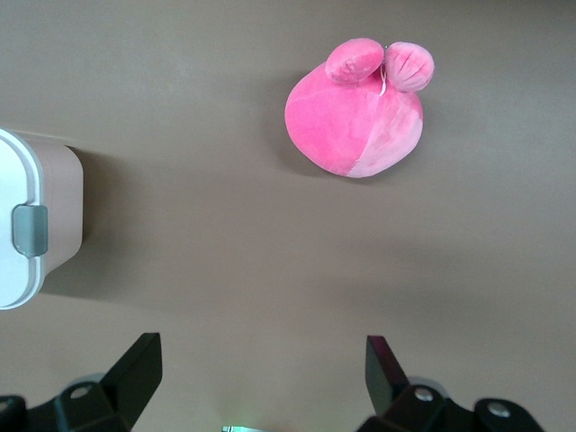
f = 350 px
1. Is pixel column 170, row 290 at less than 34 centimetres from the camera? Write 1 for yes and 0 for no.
0
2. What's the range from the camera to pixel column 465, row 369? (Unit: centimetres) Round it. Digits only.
63
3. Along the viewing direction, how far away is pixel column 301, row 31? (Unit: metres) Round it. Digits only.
0.52
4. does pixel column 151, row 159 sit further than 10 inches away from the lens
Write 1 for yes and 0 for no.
1
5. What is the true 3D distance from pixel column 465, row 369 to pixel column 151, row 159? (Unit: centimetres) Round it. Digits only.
66
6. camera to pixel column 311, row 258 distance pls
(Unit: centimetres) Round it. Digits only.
59
